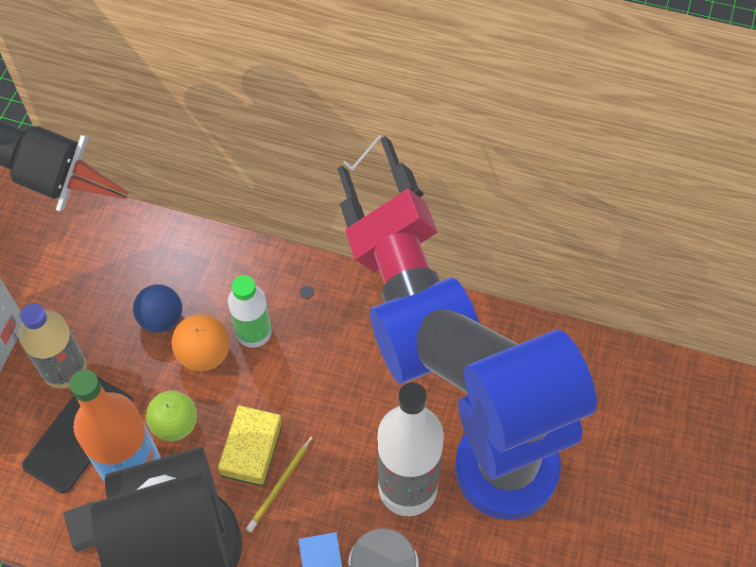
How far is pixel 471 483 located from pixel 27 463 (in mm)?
575

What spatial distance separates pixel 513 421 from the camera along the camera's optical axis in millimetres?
1209

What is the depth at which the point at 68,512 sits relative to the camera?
1448 mm

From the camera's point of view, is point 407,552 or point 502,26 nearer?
point 407,552

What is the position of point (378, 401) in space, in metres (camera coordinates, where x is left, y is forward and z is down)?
(-0.001, 1.545, 0.158)

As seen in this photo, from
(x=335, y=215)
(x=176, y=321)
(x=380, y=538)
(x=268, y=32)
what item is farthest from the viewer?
(x=335, y=215)

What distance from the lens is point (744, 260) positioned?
5.879 feet

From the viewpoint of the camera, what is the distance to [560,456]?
1.50m

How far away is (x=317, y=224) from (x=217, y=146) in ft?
0.80

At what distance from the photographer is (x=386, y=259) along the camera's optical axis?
4.854 feet

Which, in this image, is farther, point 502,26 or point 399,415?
point 502,26

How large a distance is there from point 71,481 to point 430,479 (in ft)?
1.55

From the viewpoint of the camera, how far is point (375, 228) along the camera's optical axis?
1518mm

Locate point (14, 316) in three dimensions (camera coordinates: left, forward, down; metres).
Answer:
(0.494, 1.566, 0.044)

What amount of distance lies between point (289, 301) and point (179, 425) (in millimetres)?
249

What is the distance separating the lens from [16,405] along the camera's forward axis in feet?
5.07

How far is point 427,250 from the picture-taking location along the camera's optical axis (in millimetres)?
2066
